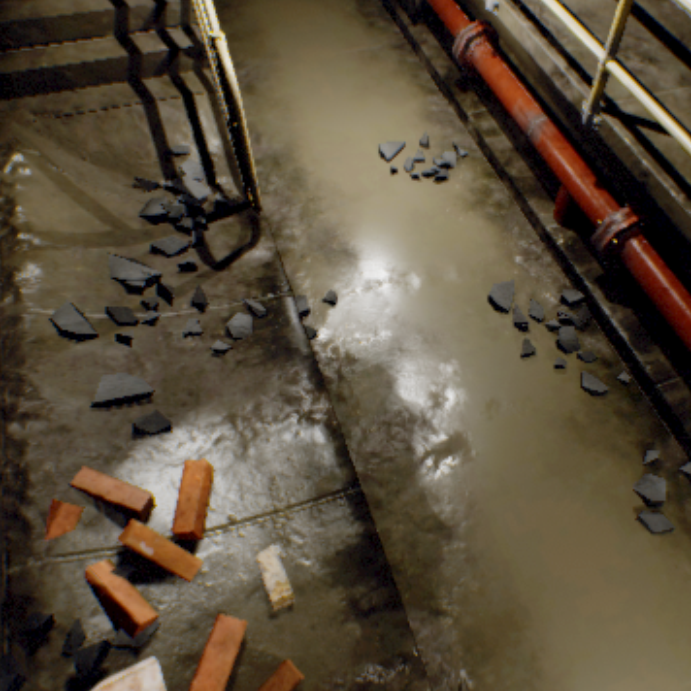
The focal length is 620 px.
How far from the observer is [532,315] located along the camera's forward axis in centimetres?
357

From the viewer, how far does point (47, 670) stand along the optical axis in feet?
7.43

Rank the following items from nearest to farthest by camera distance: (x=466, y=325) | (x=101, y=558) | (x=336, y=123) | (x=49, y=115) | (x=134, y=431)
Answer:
(x=101, y=558) < (x=134, y=431) < (x=466, y=325) < (x=49, y=115) < (x=336, y=123)

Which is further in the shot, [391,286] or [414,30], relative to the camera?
[414,30]

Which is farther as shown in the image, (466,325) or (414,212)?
(414,212)

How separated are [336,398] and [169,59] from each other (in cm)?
252

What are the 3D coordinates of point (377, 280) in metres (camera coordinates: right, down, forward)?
(0.22, -0.40, 3.81)

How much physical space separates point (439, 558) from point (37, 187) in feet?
9.80

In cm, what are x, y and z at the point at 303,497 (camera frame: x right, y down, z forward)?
(-17, 70, 290)

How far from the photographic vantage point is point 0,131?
3.94m

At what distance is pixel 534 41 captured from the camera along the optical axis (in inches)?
139

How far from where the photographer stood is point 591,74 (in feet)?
10.9

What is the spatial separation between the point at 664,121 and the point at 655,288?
33.7 inches

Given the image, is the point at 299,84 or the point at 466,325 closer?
the point at 466,325

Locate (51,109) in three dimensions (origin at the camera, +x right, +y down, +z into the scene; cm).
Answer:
(-177, -145, 406)

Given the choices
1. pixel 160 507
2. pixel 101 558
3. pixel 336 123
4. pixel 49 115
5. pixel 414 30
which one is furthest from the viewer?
pixel 414 30

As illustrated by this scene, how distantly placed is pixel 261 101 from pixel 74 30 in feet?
4.24

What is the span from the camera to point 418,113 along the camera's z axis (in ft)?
15.6

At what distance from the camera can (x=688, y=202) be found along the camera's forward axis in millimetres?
2710

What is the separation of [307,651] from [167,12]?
153 inches

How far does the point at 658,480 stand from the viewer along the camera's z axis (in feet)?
9.60

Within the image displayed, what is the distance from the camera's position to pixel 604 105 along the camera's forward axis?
314 cm

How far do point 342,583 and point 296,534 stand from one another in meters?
0.30
